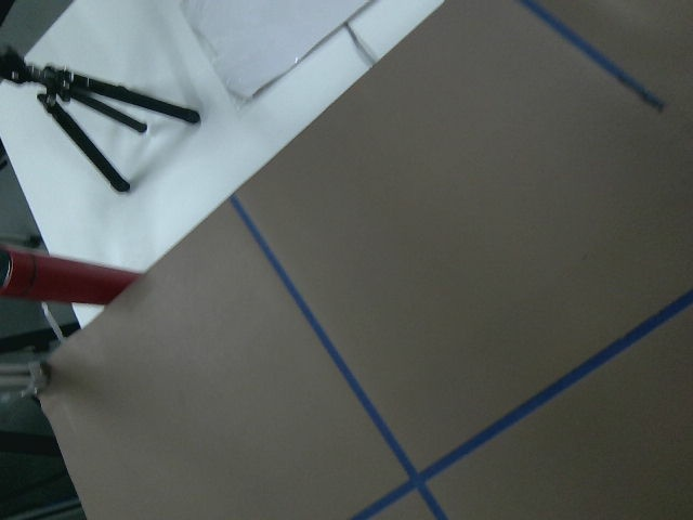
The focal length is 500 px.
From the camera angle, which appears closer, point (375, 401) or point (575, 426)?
point (575, 426)

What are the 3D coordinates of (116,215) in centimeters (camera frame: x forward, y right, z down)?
(84.8, -38.9, -8.1)

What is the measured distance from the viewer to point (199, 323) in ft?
2.04

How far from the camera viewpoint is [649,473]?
16.55 inches

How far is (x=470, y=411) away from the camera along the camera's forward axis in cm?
48.3

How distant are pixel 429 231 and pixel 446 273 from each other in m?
0.05

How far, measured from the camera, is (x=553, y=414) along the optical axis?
456 millimetres

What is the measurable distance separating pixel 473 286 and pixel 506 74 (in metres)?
0.23

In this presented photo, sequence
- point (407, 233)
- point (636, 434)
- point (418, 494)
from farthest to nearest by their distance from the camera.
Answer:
point (407, 233) → point (418, 494) → point (636, 434)

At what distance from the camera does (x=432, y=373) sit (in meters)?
0.50

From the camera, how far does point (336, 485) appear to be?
521mm

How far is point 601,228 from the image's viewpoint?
1.532 feet

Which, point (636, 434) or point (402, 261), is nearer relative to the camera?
point (636, 434)

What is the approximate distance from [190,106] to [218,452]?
21.55 inches

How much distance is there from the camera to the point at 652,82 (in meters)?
0.47

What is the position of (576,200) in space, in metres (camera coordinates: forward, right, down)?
(0.479, 0.218, -0.059)

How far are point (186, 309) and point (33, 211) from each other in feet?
1.66

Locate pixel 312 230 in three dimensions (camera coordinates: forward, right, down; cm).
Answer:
(58.4, -4.0, -3.8)

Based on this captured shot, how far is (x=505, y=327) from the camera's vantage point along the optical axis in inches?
19.05

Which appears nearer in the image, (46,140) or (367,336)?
(367,336)

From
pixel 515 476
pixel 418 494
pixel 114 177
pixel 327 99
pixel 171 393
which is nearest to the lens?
pixel 515 476

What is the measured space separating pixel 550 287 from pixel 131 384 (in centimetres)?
51.5

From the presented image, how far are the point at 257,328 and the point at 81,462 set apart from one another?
1.019 ft
